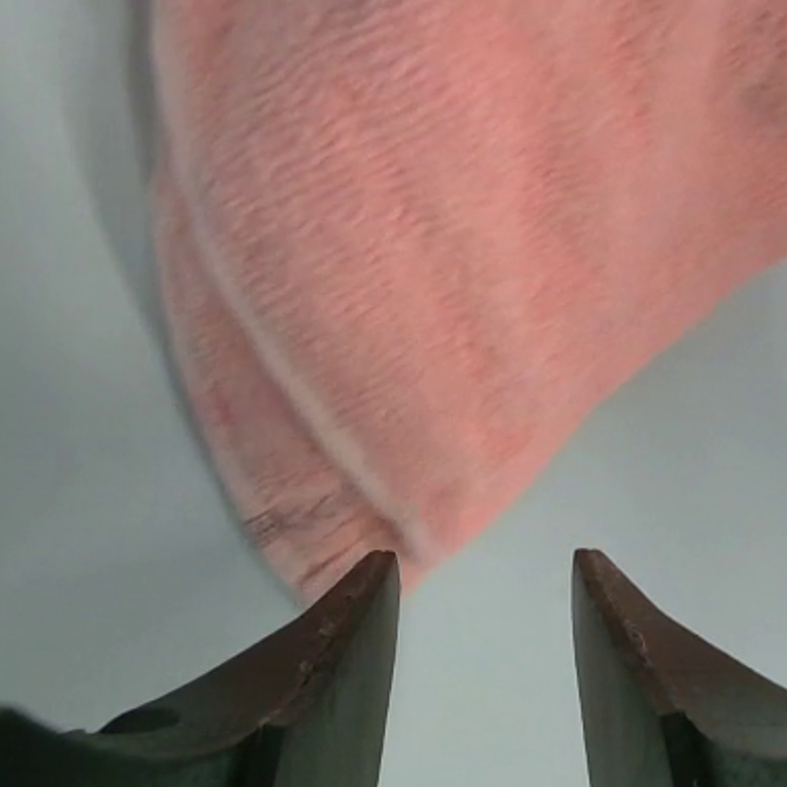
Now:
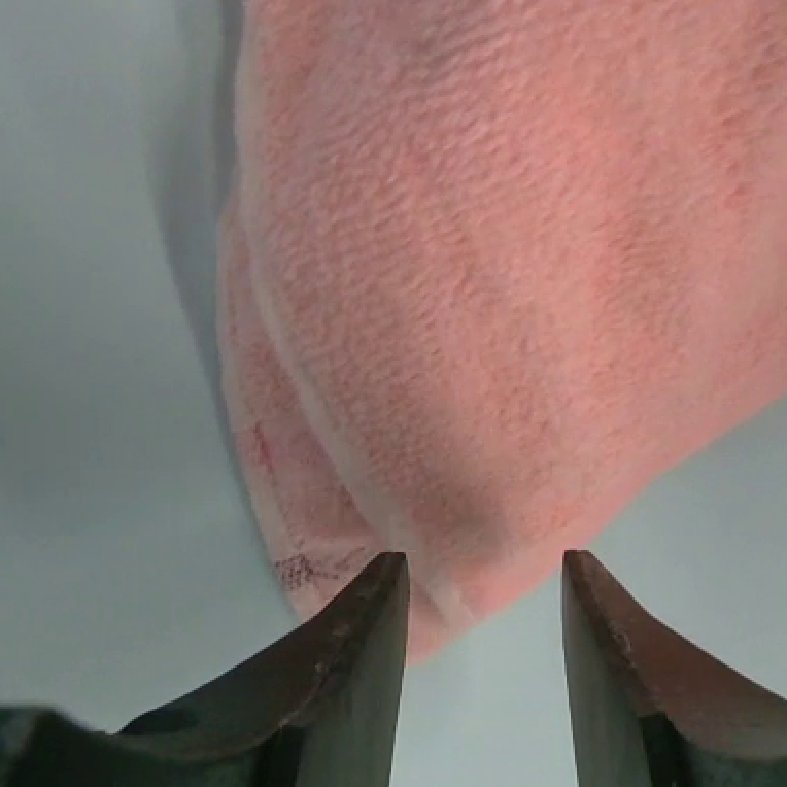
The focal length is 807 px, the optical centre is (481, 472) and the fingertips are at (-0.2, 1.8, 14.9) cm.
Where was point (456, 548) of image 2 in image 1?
[421, 481]
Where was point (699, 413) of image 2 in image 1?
[628, 335]
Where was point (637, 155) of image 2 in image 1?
[548, 81]
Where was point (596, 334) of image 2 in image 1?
[528, 259]
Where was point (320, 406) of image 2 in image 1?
[278, 353]
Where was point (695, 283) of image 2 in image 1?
[611, 203]
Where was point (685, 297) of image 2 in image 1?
[603, 218]
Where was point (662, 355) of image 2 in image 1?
[588, 277]
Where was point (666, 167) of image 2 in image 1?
[575, 92]
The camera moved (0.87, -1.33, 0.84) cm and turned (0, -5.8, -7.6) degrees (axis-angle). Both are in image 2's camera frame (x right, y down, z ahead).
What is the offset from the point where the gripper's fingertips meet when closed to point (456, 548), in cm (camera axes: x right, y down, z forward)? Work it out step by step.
In image 1: (421, 481)
Lens distortion: small
With the camera's turn undone = (421, 481) rotated by (0, 5.8, 7.6) degrees = (502, 478)
Parallax in y = 478 - 548 = -70 px
Pixels from centre = 478 - 472 = 6 px
Depth = (focal length · move down - pixels from centre · move ahead) / parallax = (807 · (-1.33) - 6 · 0.84) / (-70) = (-1073.31 - 5.04) / (-70) = -1078.35 / (-70) = 15.4 cm
Right of the camera = (x - centre x) · depth / focal length = (456 - 481) · 15.4 / 807 = -0.5 cm
Down from the camera = (y - centre y) · depth / focal length = (548 - 472) · 15.4 / 807 = 1.5 cm
Offset = (right, down, depth) - fingertips = (-0.5, 1.5, 15.4) - (-0.2, 1.8, 14.9) = (-0.3, -0.3, 0.5) cm
Between the fingers? maybe
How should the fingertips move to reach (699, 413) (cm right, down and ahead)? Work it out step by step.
In image 1: (628, 335)
Lens distortion: small
With the camera's turn undone = (628, 335) rotated by (0, 5.8, 7.6) degrees = (732, 358)
Parallax in y = 358 - 413 = -55 px
Pixels from centre = 358 - 472 = -114 px
Depth = (focal length · move down - pixels from centre · move ahead) / parallax = (807 · (-1.33) - (-114) · 0.84) / (-55) = (-1073.31 - (-95.76)) / (-55) = -977.55 / (-55) = 17.8 cm
Right of the camera = (x - centre x) · depth / focal length = (699 - 481) · 17.8 / 807 = 4.8 cm
Down from the camera = (y - centre y) · depth / focal length = (413 - 472) · 17.8 / 807 = -1.3 cm
Offset = (right, down, depth) - fingertips = (4.8, -1.3, 17.8) - (-0.2, 1.8, 14.9) = (5.0, -3.1, 2.9) cm
Between the fingers? no
